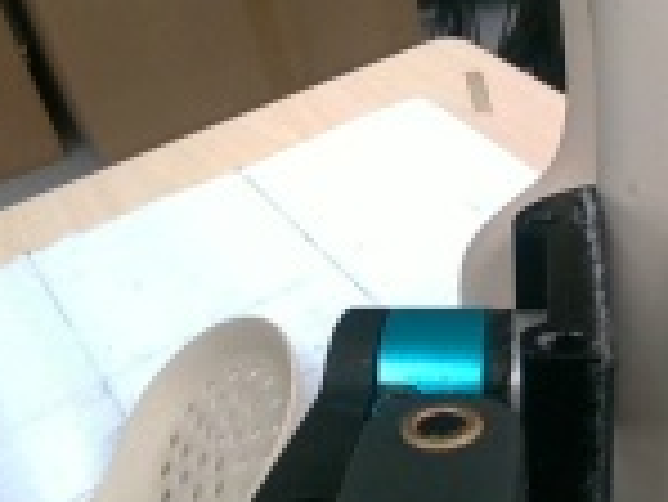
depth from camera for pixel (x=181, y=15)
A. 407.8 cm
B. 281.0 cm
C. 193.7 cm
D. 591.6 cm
C
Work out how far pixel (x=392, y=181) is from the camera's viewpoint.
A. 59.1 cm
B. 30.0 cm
A
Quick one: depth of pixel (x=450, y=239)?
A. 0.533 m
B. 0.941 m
A
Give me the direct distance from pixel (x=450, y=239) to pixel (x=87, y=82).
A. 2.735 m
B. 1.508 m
B
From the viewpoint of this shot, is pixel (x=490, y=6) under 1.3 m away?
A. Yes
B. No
B
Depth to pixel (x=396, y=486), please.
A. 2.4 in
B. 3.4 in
A
